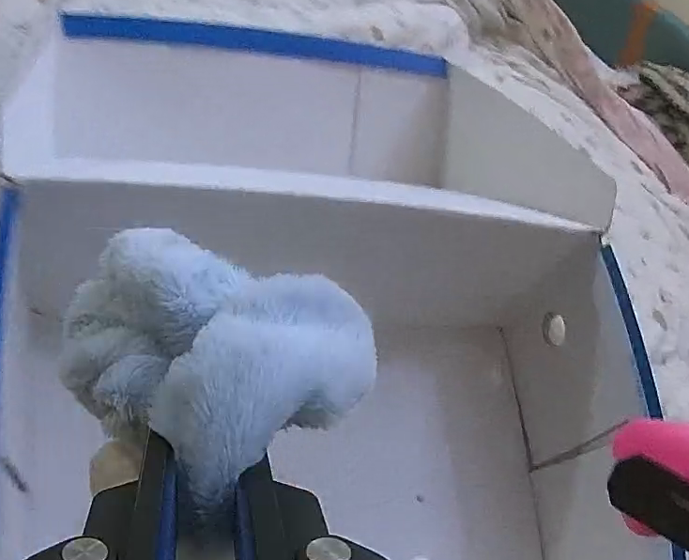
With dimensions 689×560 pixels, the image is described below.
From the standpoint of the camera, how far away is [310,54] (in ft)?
1.508

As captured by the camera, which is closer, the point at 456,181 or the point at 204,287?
the point at 204,287

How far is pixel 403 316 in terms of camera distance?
1.246 feet

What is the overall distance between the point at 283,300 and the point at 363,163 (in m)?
0.396

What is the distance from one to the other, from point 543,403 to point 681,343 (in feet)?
1.042

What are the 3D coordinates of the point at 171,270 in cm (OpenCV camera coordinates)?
(-3.7, -0.2, 12.0)

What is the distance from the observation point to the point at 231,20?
68.8 cm

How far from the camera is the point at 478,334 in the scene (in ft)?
1.362

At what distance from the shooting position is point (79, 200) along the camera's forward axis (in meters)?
0.227

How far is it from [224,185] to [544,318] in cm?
25.0

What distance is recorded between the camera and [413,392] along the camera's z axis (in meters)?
0.373

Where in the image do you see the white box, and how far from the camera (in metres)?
[304,230], 0.279 metres

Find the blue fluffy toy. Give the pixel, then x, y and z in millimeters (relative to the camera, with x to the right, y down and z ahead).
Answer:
(220,344), at (-23, 12, 105)

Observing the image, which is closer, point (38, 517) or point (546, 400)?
point (38, 517)

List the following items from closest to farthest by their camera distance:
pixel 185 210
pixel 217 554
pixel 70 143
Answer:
pixel 217 554 → pixel 185 210 → pixel 70 143

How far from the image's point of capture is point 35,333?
0.958 ft

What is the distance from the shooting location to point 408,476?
34.2 centimetres

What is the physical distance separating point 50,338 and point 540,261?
29.9cm

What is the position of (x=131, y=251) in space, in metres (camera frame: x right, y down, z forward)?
(-0.046, -0.006, 0.120)
